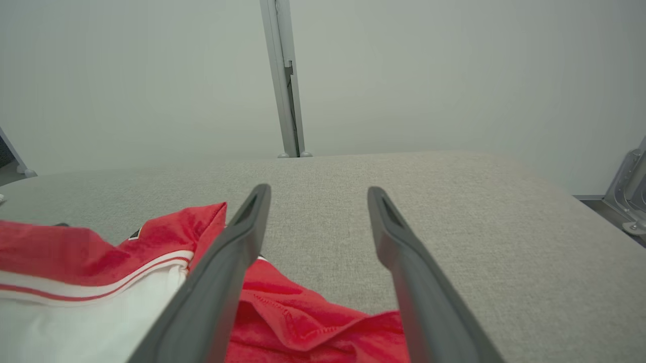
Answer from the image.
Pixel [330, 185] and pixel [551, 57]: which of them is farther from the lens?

pixel [551, 57]

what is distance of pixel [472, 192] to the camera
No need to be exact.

approx. 310 millimetres

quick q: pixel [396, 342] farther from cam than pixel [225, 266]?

yes

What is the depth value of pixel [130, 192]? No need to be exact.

approx. 369 millimetres

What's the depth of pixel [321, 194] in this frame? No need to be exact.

approx. 323 millimetres

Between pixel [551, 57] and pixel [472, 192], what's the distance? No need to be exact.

approx. 548 millimetres

